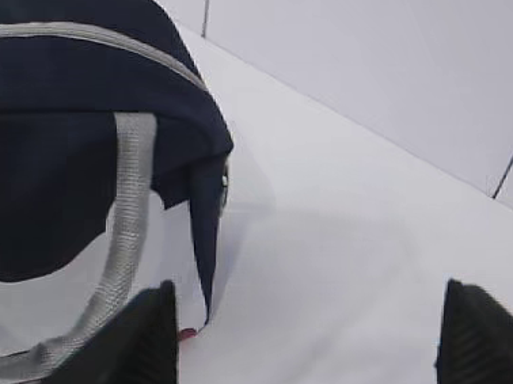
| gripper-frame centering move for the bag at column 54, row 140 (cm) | 11.6 left, then 3.4 down |
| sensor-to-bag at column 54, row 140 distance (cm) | 31.5 |
